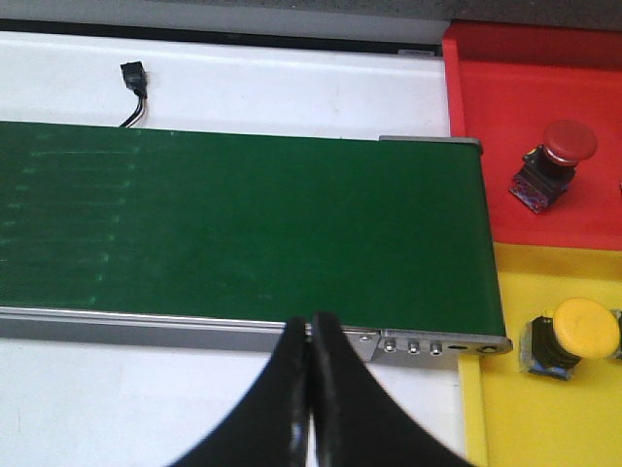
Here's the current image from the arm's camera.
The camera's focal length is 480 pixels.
end effector lateral offset to the red cap: right 7 inches
end effector centering move for the yellow tray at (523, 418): right 6 inches, down 7 inches
finger alignment to the small black connector at (134, 77): left 7 inches, up 1 inch
the yellow mushroom-cap button left/right from fingers: right 6 inches
